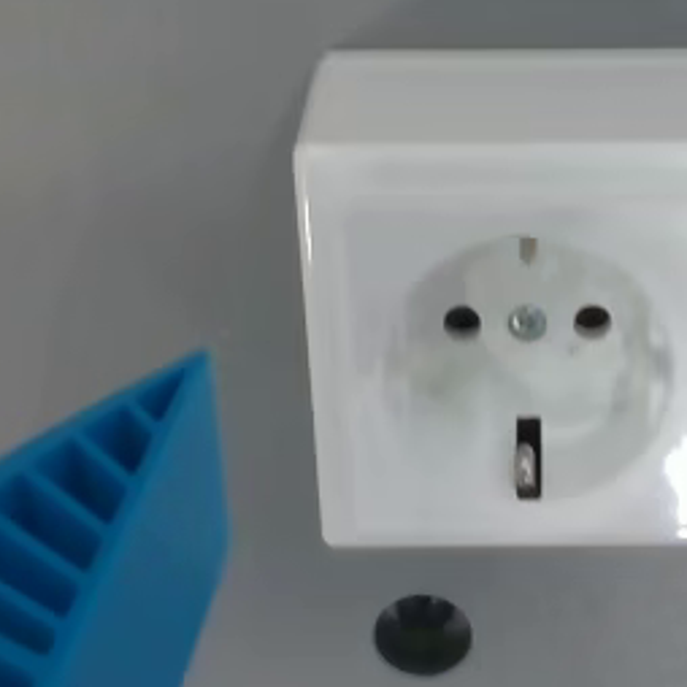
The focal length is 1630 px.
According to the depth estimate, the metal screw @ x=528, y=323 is 9in from the camera.
